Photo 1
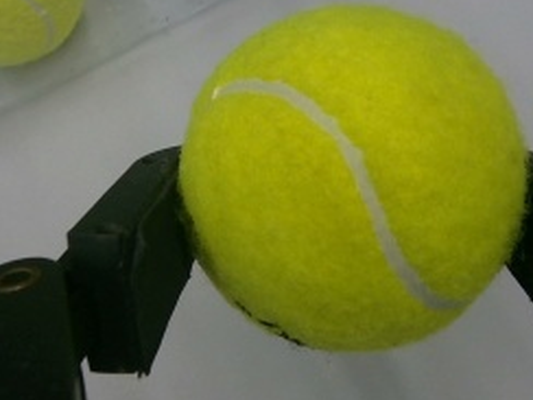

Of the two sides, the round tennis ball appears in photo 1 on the right.
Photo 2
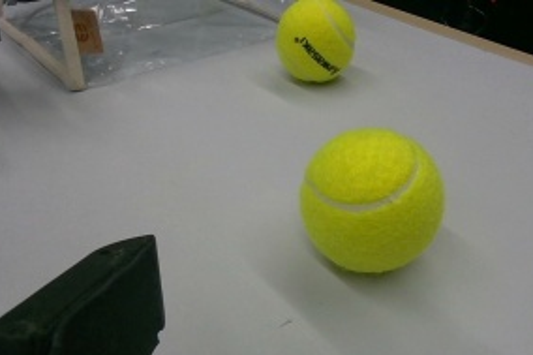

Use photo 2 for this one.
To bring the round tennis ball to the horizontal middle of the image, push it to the left.
